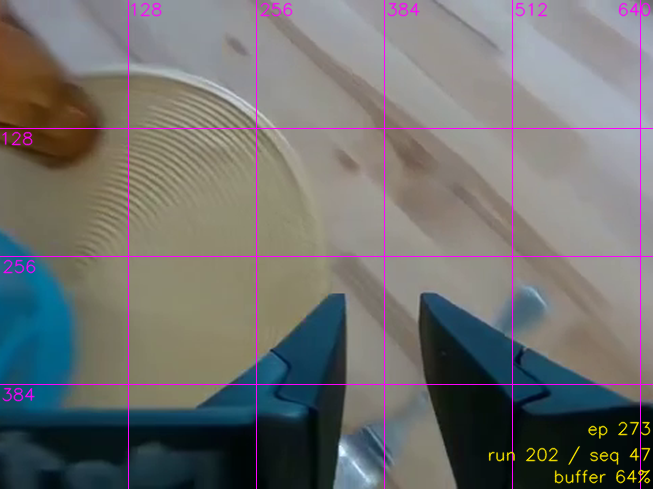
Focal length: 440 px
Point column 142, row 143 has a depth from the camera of 342 millimeters.
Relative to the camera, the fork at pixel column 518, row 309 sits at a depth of 273 millimeters.
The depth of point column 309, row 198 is 308 millimeters.
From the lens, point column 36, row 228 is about 334 millimeters away.
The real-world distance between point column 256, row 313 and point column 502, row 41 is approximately 269 millimeters.
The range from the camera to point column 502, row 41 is 327 millimeters.
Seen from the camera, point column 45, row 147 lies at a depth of 315 millimeters.
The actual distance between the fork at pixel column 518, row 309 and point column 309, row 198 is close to 155 millimeters.
